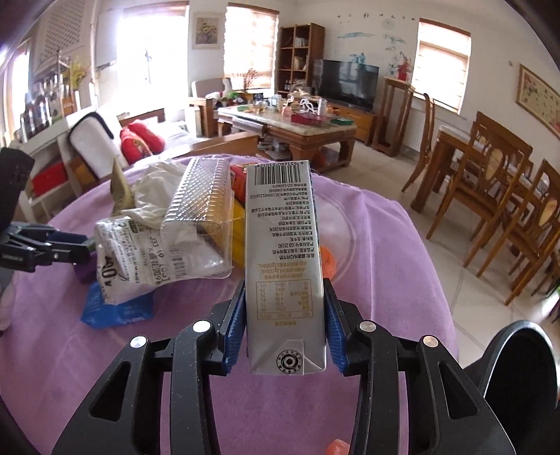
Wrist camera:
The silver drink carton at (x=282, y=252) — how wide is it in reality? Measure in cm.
3.3 centimeters
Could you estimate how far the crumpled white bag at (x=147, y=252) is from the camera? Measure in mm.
127 millimeters
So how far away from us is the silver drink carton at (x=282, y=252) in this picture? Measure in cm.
9.2 centimeters
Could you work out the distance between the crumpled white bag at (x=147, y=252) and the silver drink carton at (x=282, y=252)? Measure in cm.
9.8 centimeters
